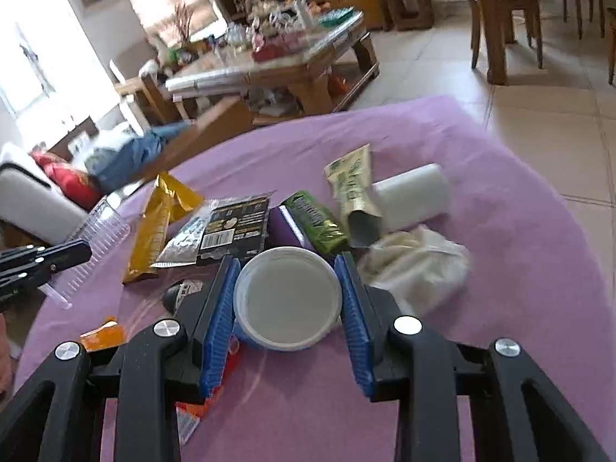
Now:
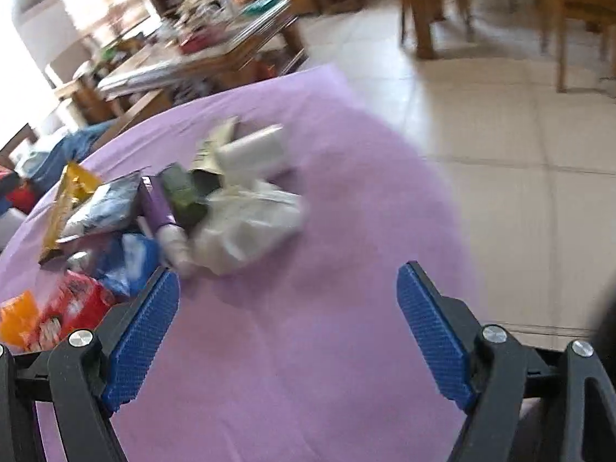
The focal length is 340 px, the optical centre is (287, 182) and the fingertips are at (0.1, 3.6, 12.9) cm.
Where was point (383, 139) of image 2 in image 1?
[536, 188]
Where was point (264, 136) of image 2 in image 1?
[422, 177]
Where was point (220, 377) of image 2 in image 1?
[382, 440]
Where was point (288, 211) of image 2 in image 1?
[458, 264]
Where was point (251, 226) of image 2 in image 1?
[428, 282]
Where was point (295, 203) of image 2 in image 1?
[462, 255]
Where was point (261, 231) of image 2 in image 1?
[436, 287]
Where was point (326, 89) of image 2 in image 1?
[464, 125]
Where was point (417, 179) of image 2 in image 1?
[574, 236]
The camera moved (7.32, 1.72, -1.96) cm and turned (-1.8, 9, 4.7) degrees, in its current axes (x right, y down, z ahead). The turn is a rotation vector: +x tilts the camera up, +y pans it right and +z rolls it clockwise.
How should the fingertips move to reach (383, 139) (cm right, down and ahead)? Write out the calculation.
In image 1: (536, 188)
Lens distortion: too large to triangulate
Depth by eye ≈ 23.4 cm
Right of the camera ≈ 6.8 cm
Down from the camera ≈ -3.1 cm
Offset = (right, down, depth) − fingertips = (6.8, -3.1, 23.4) − (0.1, 3.6, 12.9) = (6.7, -6.7, 10.5) cm
If I closed now, would that point be between the fingertips? no
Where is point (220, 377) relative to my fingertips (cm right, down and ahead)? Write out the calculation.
In image 1: (382, 440)
Lens distortion: too large to triangulate
Depth by eye ≈ 15.6 cm
Right of the camera ≈ -3.5 cm
Down from the camera ≈ 10.3 cm
Offset = (right, down, depth) − fingertips = (-3.5, 10.3, 15.6) − (0.1, 3.6, 12.9) = (-3.6, 6.7, 2.7) cm
If I closed now, would that point be between the fingertips? no
